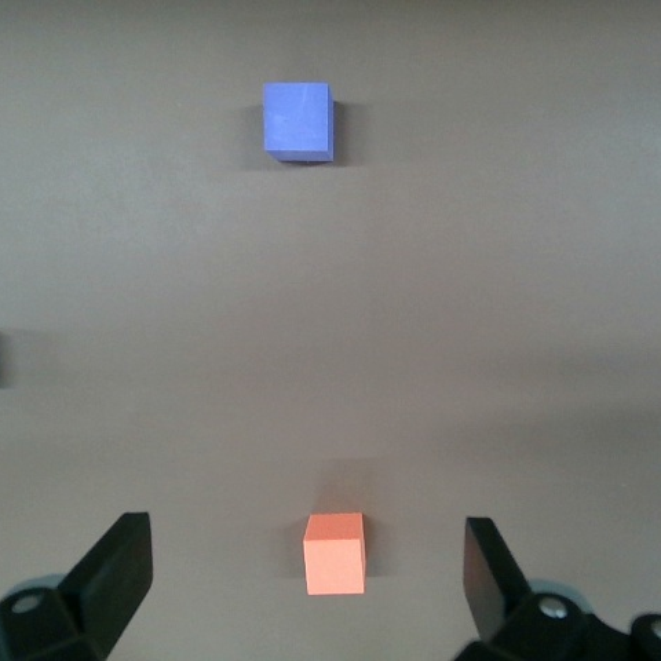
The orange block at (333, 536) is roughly 6.3 centimetres across.
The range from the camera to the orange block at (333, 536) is 57.1 centimetres.
